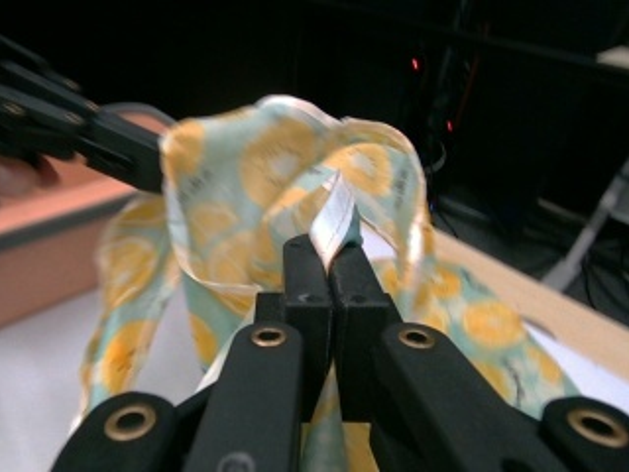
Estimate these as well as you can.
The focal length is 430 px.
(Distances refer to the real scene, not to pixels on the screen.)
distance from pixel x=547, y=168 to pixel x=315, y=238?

approx. 153 cm

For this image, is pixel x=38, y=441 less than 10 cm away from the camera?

no

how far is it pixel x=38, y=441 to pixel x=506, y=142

approx. 157 cm

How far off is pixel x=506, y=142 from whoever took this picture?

approx. 152 cm

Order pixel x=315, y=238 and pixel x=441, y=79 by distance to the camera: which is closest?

pixel x=315, y=238

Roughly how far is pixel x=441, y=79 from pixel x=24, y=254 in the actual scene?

approx. 152 cm

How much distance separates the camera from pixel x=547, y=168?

approx. 144 cm

